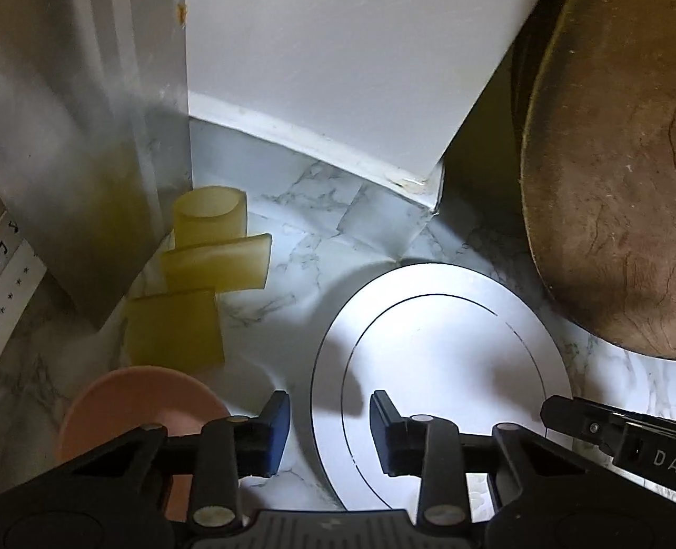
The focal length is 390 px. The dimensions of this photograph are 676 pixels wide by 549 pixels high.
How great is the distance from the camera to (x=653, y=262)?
0.164 metres

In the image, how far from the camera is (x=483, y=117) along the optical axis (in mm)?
210

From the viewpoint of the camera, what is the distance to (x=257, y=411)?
166 mm

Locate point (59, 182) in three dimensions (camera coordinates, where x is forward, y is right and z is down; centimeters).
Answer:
(10.5, -9.2, -3.2)

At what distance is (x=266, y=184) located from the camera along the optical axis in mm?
196

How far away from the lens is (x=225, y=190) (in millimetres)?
170

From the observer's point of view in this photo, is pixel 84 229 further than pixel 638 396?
No

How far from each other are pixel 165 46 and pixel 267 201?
101 mm

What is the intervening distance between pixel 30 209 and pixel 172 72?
0.079 meters

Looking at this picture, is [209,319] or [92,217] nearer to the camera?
[92,217]

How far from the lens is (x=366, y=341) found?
0.636ft

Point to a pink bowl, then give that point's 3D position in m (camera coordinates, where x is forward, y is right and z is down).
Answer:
(135,403), at (0.130, -0.078, 0.048)

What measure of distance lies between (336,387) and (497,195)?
0.183m

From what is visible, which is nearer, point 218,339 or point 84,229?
point 84,229

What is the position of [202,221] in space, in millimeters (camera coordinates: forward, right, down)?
(160, -57, -23)

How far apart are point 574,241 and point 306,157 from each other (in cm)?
13.9

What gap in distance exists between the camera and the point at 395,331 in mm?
201

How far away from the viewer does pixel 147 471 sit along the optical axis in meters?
0.067

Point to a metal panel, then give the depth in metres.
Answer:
(45, 140), 0.090 metres
